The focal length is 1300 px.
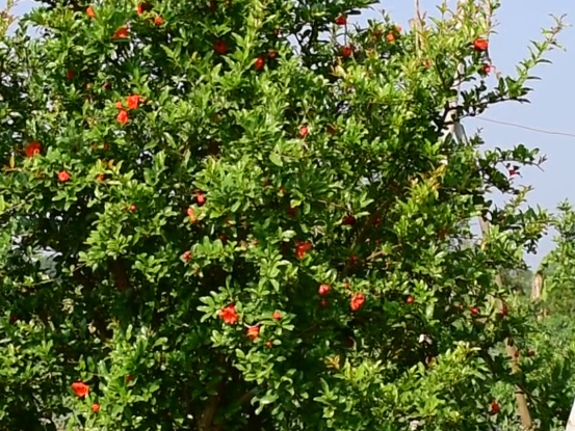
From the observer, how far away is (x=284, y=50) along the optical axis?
15.4 ft

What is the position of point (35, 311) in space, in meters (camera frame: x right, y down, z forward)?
(-0.95, 0.36, 4.92)

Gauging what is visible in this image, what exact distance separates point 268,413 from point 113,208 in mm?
1079

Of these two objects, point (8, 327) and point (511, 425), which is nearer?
point (8, 327)

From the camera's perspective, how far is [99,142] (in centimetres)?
439

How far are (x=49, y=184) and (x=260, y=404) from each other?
1063 millimetres

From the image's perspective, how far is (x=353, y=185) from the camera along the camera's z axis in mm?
4434

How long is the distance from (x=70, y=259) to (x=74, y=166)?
0.56 metres

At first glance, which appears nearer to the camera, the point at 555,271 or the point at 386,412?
the point at 386,412

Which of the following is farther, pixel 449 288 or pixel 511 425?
pixel 511 425

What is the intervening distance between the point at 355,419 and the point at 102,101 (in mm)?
1470

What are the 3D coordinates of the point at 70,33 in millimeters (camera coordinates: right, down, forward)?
(-763, -638, 4584)

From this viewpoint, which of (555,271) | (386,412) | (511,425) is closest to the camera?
(386,412)

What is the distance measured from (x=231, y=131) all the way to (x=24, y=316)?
3.71 feet

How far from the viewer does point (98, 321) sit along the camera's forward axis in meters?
4.93

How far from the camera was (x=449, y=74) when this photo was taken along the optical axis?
15.0ft

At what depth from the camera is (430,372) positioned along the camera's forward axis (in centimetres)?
419

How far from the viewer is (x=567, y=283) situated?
526cm

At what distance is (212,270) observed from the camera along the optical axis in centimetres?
453

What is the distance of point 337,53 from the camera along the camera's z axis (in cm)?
501

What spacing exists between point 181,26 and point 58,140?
643mm

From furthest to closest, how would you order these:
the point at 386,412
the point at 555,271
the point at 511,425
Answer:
1. the point at 511,425
2. the point at 555,271
3. the point at 386,412

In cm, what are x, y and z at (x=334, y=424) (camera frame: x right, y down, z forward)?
(15, 69, 426)
